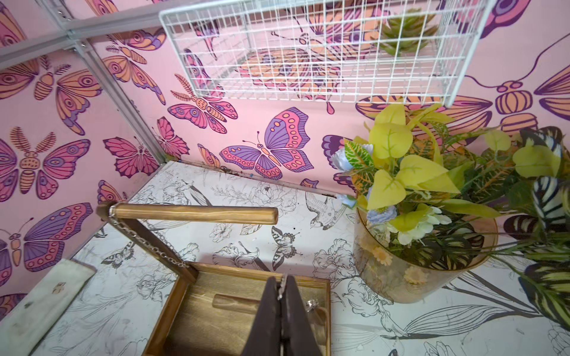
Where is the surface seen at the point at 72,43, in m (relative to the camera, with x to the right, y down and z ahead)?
(-0.520, -0.307, 0.500)

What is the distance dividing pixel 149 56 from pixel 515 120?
724 millimetres

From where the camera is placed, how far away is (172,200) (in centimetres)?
60.3

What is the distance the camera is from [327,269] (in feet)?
1.321

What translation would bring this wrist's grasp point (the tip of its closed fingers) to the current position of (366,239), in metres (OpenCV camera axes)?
(0.125, 0.038, 0.196)

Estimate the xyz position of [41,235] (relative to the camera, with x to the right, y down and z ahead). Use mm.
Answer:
(-625, 151, 525)

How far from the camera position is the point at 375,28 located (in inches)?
11.11

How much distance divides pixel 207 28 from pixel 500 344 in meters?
0.688

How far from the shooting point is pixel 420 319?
32.9cm

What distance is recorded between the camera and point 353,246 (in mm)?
405

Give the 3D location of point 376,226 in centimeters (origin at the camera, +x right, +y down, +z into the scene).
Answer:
(14.3, 7.1, 29.4)

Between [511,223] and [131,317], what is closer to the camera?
[511,223]

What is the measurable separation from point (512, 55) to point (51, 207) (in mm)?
977

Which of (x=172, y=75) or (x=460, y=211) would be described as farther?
(x=172, y=75)

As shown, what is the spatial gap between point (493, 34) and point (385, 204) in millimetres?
267

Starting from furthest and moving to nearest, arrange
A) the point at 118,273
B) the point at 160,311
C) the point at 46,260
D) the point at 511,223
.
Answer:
the point at 46,260 → the point at 118,273 → the point at 160,311 → the point at 511,223

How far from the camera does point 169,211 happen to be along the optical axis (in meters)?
0.237

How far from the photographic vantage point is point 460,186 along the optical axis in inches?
10.59

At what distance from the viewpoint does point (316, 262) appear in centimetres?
41.5

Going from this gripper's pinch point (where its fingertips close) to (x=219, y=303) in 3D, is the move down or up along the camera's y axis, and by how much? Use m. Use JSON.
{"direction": "down", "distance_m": 0.103}

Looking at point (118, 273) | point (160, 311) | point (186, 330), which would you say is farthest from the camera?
point (118, 273)

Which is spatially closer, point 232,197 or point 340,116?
point 340,116

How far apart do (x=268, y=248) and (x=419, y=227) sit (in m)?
0.300

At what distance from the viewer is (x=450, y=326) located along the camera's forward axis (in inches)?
12.48

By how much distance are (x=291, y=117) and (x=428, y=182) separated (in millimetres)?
312

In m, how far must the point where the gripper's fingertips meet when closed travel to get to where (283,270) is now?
0.347

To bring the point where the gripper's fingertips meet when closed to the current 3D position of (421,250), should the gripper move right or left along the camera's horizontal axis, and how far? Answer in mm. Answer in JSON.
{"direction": "right", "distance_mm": 190}
